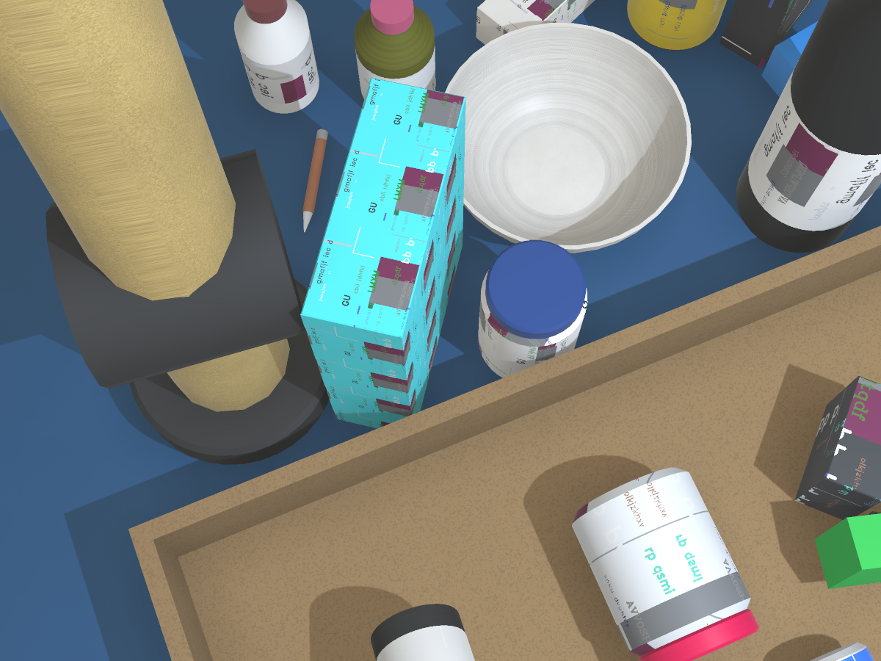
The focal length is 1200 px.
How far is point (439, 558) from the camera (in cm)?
81.9
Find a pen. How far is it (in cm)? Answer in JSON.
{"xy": [314, 176], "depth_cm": 90.9}
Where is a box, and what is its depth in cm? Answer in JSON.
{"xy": [389, 253], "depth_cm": 66.1}
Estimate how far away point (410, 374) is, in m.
0.729
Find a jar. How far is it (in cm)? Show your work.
Pixel: (664, 568)
Edge pixels: (604, 596), (723, 542)
Apparent size = √((723 − 604)² + (596 − 542)²) = 131 px
Real size ≈ 8.2 cm
Depth = focal length × real size ÷ apparent size = 1200 × 8.2 ÷ 131 = 75.1 cm
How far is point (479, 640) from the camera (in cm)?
80.0
